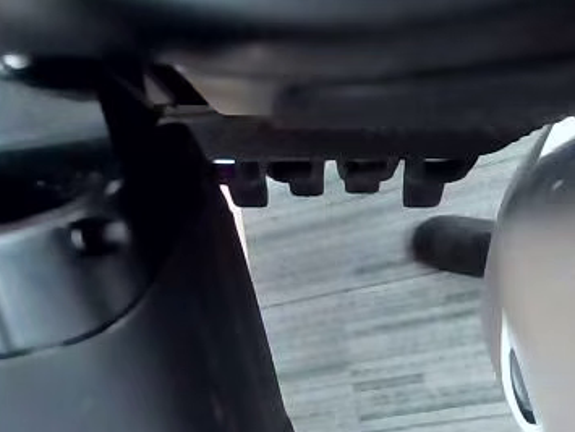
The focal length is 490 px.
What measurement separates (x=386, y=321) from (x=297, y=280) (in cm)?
13.4

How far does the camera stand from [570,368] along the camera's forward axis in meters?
0.086

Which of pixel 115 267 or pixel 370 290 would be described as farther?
pixel 370 290

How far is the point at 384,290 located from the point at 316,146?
22.38 inches

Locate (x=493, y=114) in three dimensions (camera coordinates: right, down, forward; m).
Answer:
(0.026, -0.013, 0.065)

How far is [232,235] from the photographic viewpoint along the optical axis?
0.070 m

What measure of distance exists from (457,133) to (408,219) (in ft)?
1.907

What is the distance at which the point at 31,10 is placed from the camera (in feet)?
0.156

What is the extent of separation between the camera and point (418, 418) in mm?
582

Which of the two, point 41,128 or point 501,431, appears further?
point 501,431

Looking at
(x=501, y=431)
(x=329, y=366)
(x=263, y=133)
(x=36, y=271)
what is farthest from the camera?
(x=329, y=366)

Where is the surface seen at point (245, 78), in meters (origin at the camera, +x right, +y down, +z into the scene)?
(-0.005, -0.014, 0.056)

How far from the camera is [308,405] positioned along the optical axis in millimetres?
625

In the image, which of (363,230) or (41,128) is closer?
(41,128)

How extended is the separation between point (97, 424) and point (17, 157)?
30 millimetres

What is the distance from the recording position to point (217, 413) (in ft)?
0.191

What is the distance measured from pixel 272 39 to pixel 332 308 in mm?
620

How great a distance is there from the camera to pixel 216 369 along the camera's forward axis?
0.193 feet

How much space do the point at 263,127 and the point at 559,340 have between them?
0.214 feet

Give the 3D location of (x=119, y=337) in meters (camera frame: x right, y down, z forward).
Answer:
(-0.017, 0.013, 0.049)

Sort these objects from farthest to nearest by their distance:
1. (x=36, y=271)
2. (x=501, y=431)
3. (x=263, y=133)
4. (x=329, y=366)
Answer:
(x=329, y=366), (x=501, y=431), (x=263, y=133), (x=36, y=271)

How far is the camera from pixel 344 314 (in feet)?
2.111

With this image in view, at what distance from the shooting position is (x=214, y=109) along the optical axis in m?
0.065
